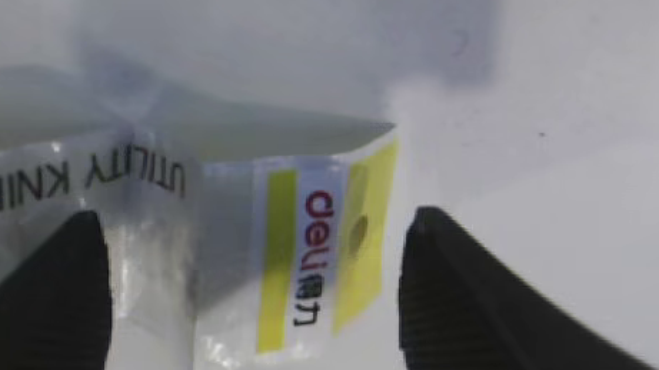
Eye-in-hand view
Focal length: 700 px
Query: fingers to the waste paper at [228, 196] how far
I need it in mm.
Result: 12
